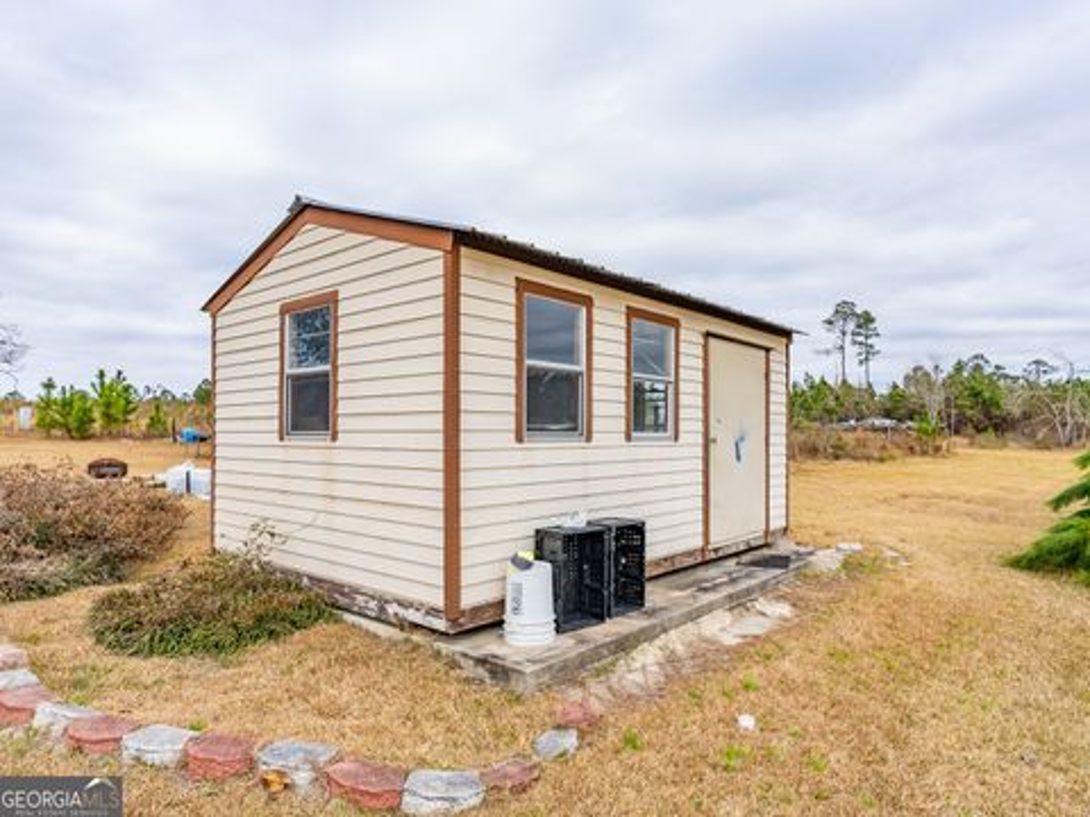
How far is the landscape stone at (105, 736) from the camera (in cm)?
304.1
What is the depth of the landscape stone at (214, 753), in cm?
284.8
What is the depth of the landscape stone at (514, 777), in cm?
283.6
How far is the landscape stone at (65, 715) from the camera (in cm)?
320.5
